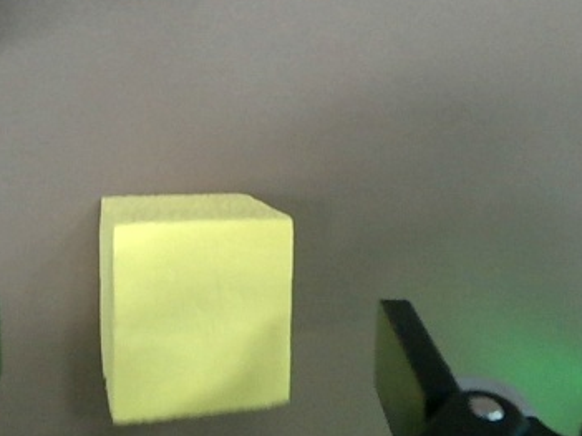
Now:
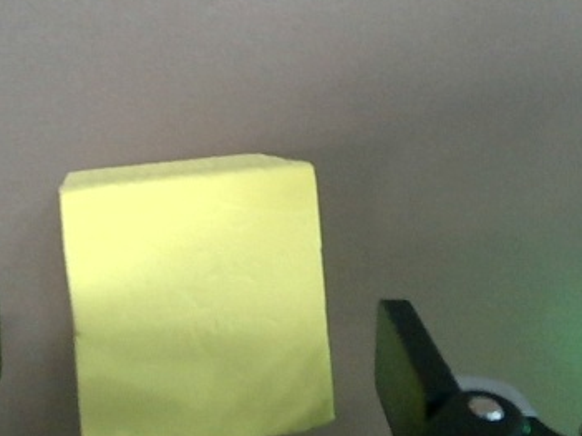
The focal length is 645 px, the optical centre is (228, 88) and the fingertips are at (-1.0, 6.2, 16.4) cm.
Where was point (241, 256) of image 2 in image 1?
[234, 280]
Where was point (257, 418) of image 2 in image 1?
[235, 396]
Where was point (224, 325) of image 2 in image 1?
[218, 328]
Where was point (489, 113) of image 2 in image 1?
[427, 176]
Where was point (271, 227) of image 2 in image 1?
[258, 261]
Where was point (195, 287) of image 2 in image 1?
[201, 299]
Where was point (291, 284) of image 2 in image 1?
[268, 302]
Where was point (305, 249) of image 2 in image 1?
[281, 278]
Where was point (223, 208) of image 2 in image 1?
[224, 245]
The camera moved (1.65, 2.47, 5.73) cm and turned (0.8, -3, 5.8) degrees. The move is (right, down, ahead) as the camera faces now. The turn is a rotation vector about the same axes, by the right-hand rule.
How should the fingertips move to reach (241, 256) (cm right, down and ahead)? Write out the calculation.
Same point in image 1: (234, 280)
Lens distortion: small
Without the rotation = (234, 280) rotated by (-0.8, 3, -5.8) degrees = (288, 287)
Parallax in x = 288 - 241 = 47 px
Pixels from centre = 288 - 228 = 60 px
Depth = (focal length * move right - pixels from centre * move ahead) / parallax = (645 * 1.65 - 60 * 5.73) / 47 = (1064.25 - 343.8) / 47 = 720.45 / 47 = 15.3 cm
Right of the camera = (x - centre x) * depth / focal length = (241 - 228) * 15.3 / 645 = 0.3 cm
Down from the camera = (y - centre y) * depth / focal length = (256 - 88) * 15.3 / 645 = 4.0 cm
Offset = (right, down, depth) - fingertips = (0.3, 4.0, 15.3) - (-1.0, 6.2, 16.4) = (1.3, -2.2, -1.1) cm
Between the fingers? no
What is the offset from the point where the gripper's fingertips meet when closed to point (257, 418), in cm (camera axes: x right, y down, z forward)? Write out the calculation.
Same point in image 1: (235, 396)
Lens distortion: small
Without the rotation = (235, 396) rotated by (-0.8, 3, -5.8) degrees = (301, 404)
Parallax in x = 301 - 257 = 44 px
Pixels from centre = 301 - 228 = 73 px
Depth = (focal length * move right - pixels from centre * move ahead) / parallax = (645 * 1.65 - 73 * 5.73) / 44 = (1064.25 - 418.29) / 44 = 645.96 / 44 = 14.7 cm
Right of the camera = (x - centre x) * depth / focal length = (257 - 228) * 14.7 / 645 = 0.7 cm
Down from the camera = (y - centre y) * depth / focal length = (418 - 88) * 14.7 / 645 = 7.5 cm
Offset = (right, down, depth) - fingertips = (0.7, 7.5, 14.7) - (-1.0, 6.2, 16.4) = (1.7, 1.3, -1.7) cm
Between the fingers? maybe
